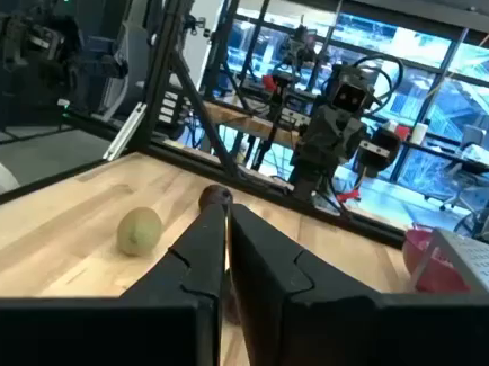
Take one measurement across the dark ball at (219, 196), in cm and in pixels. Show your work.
Physical size: about 5.2 cm
Edge pixels: (199, 197), (231, 196)
Size in pixels = sqrt((231 - 199)^2 + (197 - 196)^2) = 32 px
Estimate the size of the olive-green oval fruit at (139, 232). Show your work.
Physical size: about 5.6 cm
Edge pixels: (139, 207), (139, 255)
Size in pixels = 255 - 207 = 48 px
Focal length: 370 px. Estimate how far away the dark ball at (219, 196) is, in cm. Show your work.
Depth = focal length * physical size / size in pixels = 370 * 5.2 / 32 = 60.1 cm
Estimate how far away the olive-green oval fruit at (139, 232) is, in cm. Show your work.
Depth = focal length * physical size / size in pixels = 370 * 5.6 / 48 = 43.2 cm
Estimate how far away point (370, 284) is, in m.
0.539
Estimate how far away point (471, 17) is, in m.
2.915
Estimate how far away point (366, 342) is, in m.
0.038
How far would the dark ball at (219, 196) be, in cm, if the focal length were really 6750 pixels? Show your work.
Depth = focal length * physical size / size in pixels = 6750 * 5.2 / 32 = 1096.9 cm
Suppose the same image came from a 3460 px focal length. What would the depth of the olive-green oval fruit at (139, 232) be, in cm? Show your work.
Depth = focal length * physical size / size in pixels = 3460 * 5.6 / 48 = 403.7 cm
